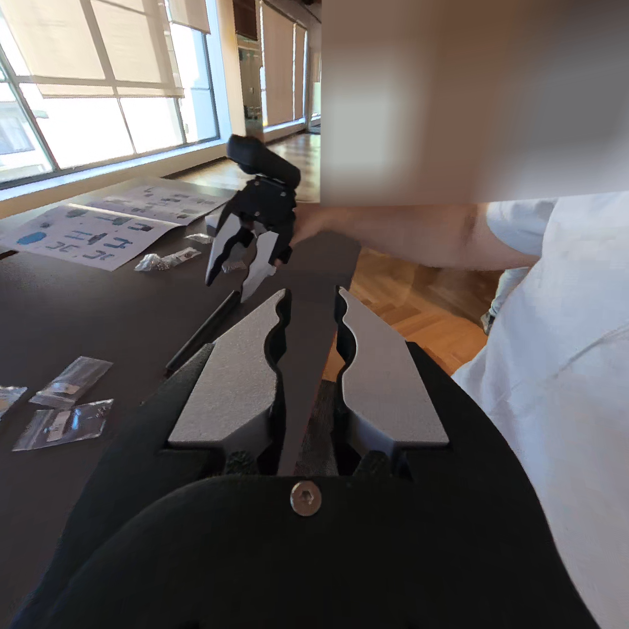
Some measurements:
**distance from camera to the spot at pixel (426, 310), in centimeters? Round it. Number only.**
213

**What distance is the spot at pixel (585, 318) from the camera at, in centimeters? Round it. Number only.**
17

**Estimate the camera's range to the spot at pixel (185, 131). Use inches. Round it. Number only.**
193

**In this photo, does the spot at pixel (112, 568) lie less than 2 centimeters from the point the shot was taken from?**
No

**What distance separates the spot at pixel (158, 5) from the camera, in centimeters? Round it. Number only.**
377

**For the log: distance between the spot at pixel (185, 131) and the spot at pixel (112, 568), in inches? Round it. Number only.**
253

